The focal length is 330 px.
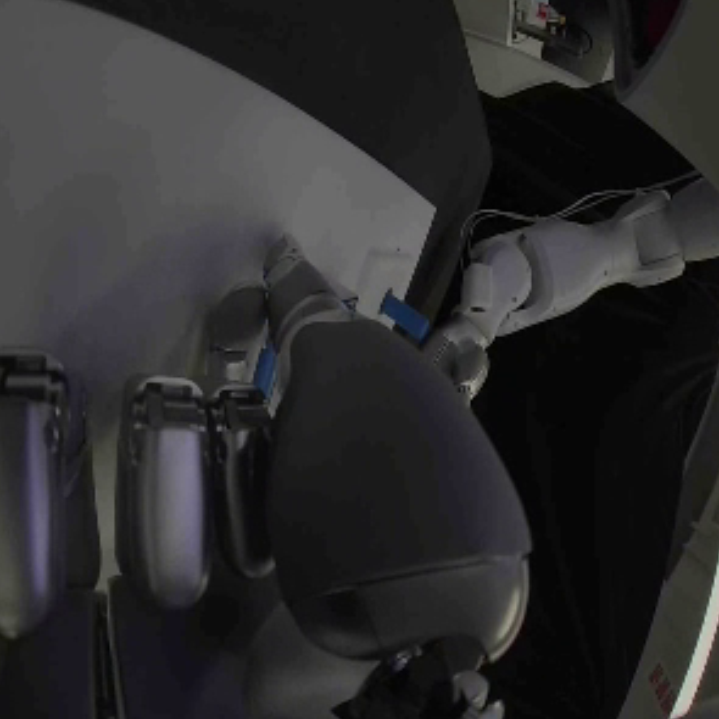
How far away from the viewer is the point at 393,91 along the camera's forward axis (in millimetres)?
183

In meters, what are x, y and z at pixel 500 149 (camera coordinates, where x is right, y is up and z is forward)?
(0.617, 0.669, 1.221)

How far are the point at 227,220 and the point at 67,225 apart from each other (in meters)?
0.060

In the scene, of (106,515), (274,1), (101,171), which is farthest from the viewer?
(106,515)

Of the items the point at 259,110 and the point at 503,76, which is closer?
the point at 259,110

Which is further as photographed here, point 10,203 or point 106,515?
point 106,515

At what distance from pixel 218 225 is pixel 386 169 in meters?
0.144

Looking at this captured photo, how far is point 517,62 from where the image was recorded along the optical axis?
126.8 centimetres

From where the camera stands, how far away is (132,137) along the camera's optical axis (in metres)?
0.066

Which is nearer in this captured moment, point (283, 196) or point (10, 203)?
point (10, 203)

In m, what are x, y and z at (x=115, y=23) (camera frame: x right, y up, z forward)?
(-0.055, 0.068, 0.048)

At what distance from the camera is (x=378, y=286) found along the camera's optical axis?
0.281m

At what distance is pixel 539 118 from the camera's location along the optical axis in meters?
1.182

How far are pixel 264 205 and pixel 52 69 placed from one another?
0.297ft

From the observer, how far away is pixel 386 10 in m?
0.143

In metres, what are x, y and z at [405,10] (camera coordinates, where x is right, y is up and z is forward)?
(0.039, 0.167, 0.159)

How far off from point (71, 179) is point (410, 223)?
28.6 cm

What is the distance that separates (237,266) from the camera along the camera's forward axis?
12.6 centimetres

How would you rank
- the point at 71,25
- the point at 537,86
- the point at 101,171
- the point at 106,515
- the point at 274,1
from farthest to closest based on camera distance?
the point at 537,86 → the point at 106,515 → the point at 274,1 → the point at 101,171 → the point at 71,25

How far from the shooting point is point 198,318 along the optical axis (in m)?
0.118

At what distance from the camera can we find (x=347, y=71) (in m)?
0.137

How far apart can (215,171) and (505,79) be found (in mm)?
1718
